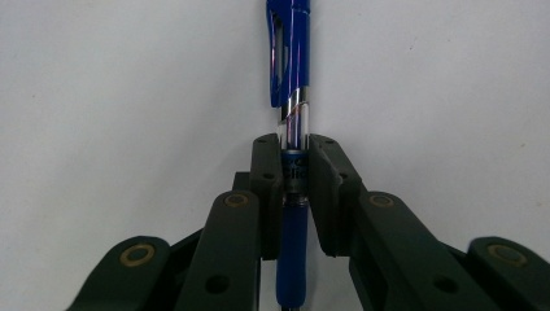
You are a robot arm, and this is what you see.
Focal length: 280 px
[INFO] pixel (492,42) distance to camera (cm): 10.2
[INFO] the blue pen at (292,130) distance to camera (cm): 9.1
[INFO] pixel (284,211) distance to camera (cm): 9.2
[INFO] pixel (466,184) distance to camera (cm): 10.7
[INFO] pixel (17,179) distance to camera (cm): 12.4
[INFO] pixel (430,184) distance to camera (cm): 10.8
